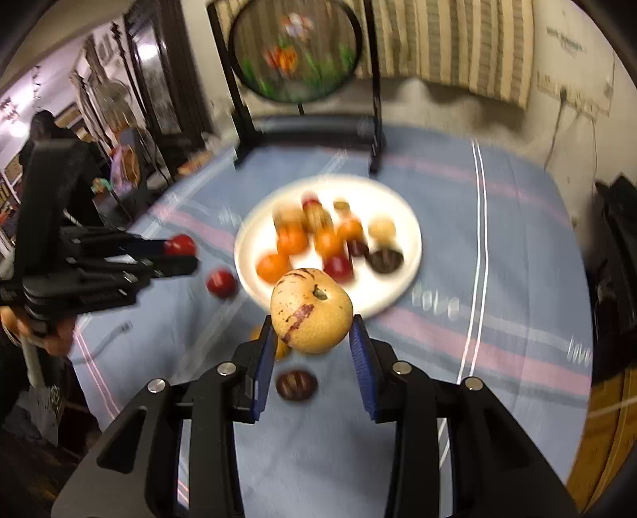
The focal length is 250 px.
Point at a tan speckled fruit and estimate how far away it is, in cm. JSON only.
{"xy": [313, 312], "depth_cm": 9.8}
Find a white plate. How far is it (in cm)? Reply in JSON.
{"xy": [372, 292], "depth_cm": 28.8}
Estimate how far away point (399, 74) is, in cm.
76.0
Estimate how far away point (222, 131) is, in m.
1.373
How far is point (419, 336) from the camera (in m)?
0.250
